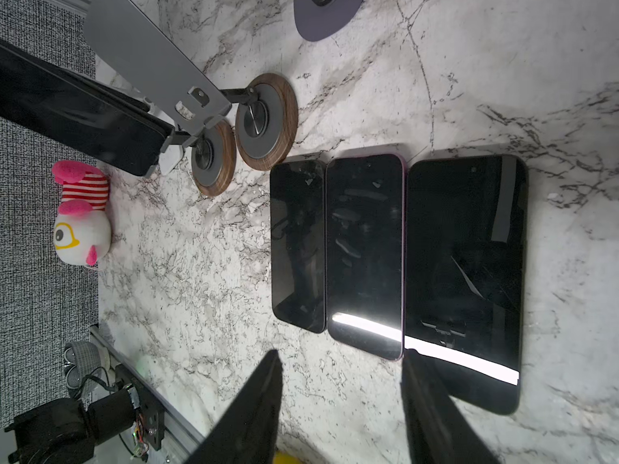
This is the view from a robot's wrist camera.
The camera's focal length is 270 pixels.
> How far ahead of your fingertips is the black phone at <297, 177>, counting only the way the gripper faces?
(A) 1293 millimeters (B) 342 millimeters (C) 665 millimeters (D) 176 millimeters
(D) 176 millimeters
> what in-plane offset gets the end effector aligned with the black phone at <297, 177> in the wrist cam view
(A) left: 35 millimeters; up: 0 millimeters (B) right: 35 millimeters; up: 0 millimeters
(A) left: 35 millimeters; up: 0 millimeters
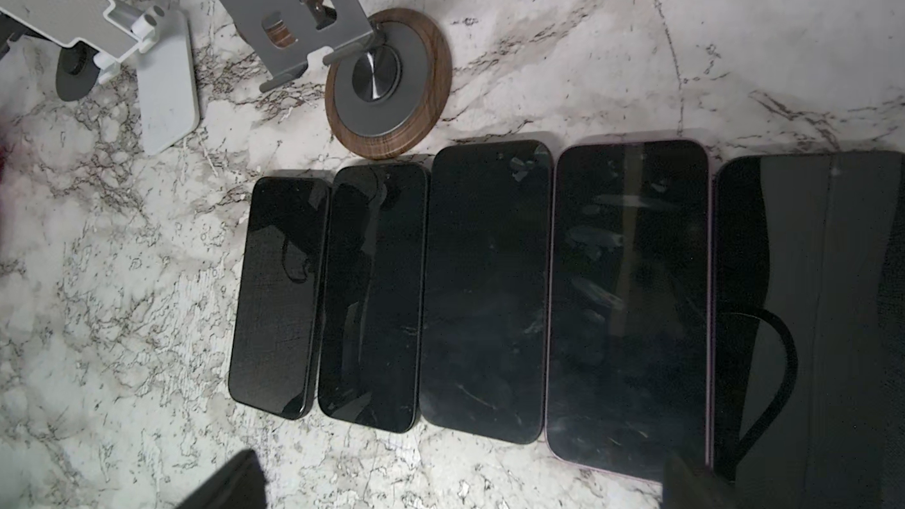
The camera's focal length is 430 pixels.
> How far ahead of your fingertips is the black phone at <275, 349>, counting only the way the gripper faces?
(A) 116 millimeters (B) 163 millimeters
(B) 163 millimeters
